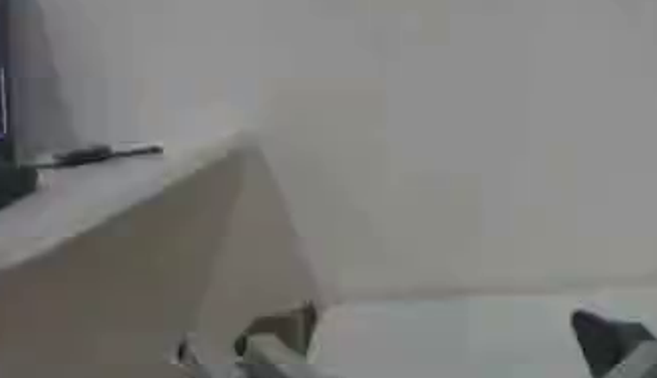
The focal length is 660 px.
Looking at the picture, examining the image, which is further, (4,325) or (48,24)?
(4,325)

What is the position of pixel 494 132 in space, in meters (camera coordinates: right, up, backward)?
(0.169, 0.057, -0.647)

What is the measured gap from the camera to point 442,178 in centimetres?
67.7

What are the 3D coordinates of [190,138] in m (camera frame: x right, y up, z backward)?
(-0.144, 0.055, -0.723)

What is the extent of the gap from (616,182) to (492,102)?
5.73 inches

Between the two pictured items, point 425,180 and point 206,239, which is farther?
point 206,239

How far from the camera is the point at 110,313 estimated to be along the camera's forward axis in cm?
85.4

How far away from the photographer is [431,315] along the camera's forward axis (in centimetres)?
66.7

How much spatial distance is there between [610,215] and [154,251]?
1.705ft

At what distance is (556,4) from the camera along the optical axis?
1.961 ft

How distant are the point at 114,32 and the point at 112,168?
0.710 ft

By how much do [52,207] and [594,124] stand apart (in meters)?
0.476

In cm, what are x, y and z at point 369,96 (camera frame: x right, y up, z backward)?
(4.5, 9.7, -68.2)

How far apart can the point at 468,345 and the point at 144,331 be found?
1.414ft

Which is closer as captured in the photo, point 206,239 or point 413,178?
point 413,178

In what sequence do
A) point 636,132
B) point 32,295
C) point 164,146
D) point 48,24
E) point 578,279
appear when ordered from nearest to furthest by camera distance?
point 636,132, point 578,279, point 164,146, point 48,24, point 32,295

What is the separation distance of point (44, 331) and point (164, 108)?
1.137 feet

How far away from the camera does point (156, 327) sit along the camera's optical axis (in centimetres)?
83.9

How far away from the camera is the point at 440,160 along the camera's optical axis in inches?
26.50

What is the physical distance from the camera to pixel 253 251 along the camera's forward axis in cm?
77.2

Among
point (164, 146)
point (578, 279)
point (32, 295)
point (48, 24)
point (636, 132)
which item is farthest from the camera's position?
point (32, 295)

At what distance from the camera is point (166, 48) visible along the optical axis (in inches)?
29.28

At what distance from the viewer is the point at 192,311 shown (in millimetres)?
819
